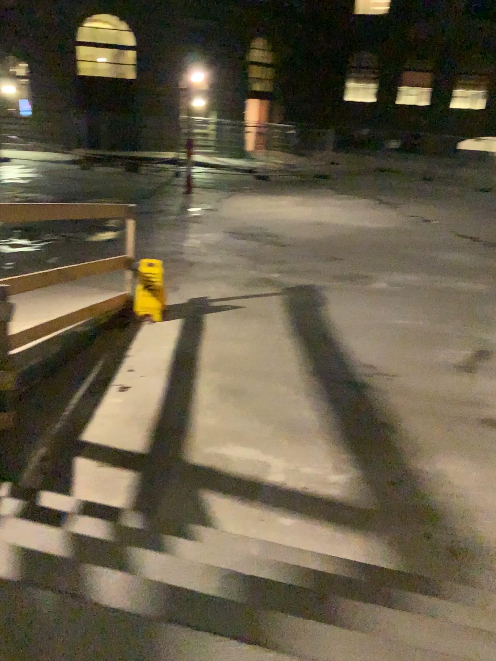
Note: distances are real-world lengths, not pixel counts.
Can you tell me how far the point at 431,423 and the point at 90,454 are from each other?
255 centimetres

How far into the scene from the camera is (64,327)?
15.6ft

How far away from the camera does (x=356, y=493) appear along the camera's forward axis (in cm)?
344

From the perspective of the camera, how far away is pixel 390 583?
95.7 inches

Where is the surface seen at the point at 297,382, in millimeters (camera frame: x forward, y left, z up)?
(4758, -435, -512)

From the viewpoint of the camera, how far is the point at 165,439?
388cm

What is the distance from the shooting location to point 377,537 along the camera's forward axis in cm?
306

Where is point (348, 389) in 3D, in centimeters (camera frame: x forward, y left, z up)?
(468, -87, -57)

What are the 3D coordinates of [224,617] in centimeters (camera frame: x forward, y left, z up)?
(178, 7, -95)

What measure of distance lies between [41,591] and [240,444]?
226cm

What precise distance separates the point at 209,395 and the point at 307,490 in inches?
52.4

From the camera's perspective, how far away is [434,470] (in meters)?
3.71

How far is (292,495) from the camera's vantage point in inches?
133

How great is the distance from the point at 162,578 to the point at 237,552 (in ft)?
1.99

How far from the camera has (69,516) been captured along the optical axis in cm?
259

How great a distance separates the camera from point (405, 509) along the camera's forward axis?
3322 millimetres

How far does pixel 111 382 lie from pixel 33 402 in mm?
655

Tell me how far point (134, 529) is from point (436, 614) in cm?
134
